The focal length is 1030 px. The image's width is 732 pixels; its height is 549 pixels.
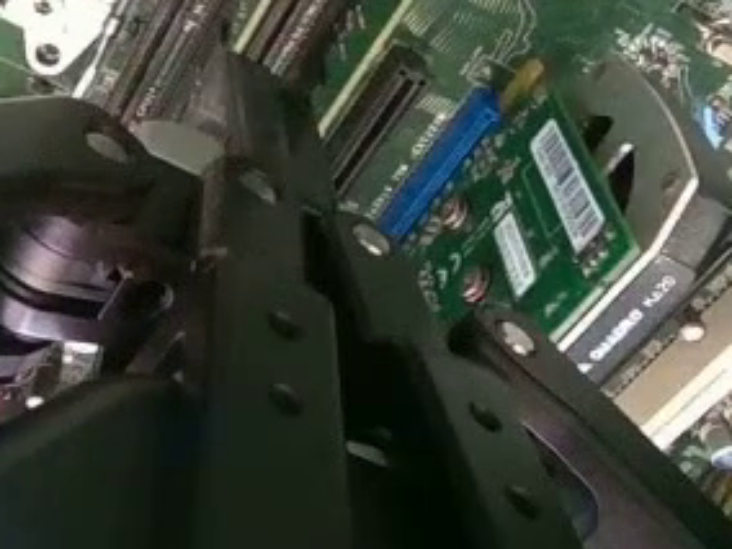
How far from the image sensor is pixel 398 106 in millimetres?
215

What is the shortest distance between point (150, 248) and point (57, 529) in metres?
0.05

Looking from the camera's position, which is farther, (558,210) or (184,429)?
(558,210)

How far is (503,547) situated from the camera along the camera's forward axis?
0.279 feet

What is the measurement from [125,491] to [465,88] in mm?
159

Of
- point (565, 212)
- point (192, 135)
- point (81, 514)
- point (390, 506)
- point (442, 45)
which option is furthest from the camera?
point (442, 45)

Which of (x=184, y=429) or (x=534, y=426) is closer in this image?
(x=184, y=429)

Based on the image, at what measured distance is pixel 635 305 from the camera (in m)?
0.17

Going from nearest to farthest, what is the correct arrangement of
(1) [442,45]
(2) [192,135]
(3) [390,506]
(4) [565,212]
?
(3) [390,506] → (2) [192,135] → (4) [565,212] → (1) [442,45]

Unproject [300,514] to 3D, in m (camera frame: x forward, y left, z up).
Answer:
(0.076, 0.005, -0.017)

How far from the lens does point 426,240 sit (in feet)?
0.72

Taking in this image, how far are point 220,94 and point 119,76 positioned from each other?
0.07 metres

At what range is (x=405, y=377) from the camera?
10.6cm

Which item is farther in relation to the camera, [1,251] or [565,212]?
[565,212]

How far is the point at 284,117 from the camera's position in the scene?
0.496ft

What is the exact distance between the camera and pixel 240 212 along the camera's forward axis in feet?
0.39

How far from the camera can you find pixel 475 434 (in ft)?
0.32

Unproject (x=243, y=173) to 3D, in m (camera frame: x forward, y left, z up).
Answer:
(0.127, 0.015, 0.013)

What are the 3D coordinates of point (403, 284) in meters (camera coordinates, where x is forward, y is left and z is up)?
(0.127, -0.004, -0.001)

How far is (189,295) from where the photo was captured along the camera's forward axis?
0.336ft

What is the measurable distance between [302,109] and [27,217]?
64mm

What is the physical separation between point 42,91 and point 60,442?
0.15m
